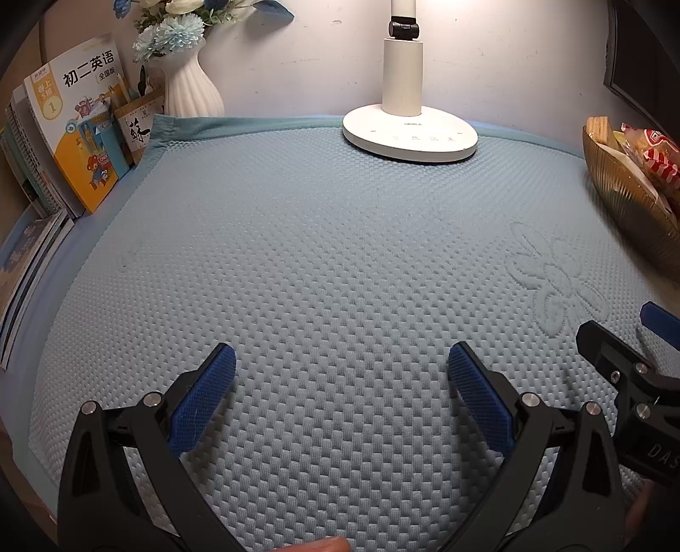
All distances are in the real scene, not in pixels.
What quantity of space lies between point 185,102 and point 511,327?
0.419 meters

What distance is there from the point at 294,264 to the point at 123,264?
0.528 ft

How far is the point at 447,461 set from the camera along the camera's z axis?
0.275 feet

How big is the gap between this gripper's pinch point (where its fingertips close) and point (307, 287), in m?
0.035

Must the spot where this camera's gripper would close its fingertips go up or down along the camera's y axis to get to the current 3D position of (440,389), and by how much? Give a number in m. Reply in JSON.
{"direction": "down", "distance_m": 0.019}

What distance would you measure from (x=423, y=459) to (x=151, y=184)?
1.189 ft

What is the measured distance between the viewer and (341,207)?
18.7cm

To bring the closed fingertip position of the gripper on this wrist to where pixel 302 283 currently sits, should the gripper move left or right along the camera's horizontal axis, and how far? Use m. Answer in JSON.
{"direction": "left", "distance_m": 0.021}

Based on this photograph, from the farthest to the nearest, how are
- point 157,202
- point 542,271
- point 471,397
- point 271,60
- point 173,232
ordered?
point 271,60 → point 157,202 → point 173,232 → point 542,271 → point 471,397

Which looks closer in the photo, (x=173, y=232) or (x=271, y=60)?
(x=173, y=232)

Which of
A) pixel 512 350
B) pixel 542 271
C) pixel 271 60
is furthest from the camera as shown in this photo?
pixel 271 60

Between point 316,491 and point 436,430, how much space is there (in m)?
0.058

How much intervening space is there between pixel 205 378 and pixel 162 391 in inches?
2.42

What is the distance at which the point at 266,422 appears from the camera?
0.332ft

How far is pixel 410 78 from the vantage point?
229 millimetres

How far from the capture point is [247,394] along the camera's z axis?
0.110 m

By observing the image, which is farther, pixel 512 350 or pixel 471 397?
pixel 512 350

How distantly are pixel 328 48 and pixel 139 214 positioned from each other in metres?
0.324

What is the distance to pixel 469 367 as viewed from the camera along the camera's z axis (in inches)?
3.46

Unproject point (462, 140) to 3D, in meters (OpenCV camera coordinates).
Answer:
(0.127, -0.136, 0.226)

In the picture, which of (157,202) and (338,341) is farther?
(157,202)

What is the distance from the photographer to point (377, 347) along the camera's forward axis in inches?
4.79

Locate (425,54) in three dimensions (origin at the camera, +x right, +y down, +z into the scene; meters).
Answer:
(0.121, -0.308, 0.260)

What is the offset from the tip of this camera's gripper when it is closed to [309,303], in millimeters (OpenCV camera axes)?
(-16, -18, 9)

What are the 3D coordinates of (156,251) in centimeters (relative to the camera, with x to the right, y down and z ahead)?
(-14.9, -1.7, 17.5)

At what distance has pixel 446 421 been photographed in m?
0.096

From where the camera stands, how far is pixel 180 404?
0.063 m
